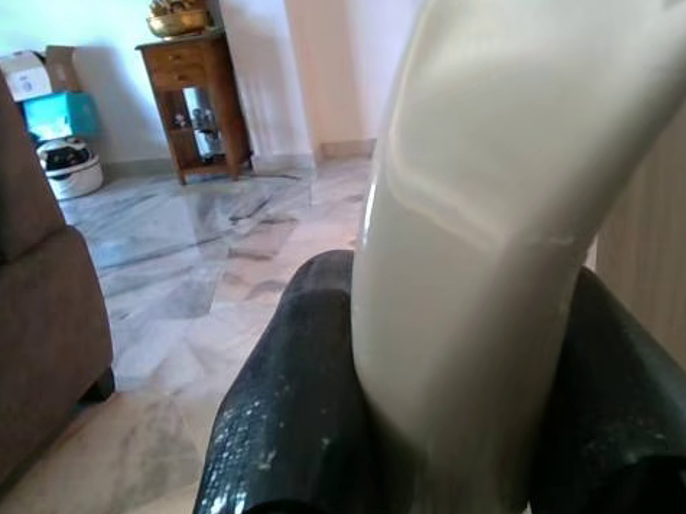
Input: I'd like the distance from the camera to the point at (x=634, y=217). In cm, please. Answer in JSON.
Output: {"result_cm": 93.9}
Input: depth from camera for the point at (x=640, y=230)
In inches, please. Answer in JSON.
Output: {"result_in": 37.2}
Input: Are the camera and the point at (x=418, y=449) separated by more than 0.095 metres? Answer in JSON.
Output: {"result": false}
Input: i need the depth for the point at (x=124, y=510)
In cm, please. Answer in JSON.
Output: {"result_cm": 116.8}
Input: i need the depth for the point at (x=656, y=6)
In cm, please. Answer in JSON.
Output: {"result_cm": 7.2}
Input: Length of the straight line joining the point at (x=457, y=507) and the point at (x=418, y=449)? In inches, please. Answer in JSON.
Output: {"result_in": 0.4}
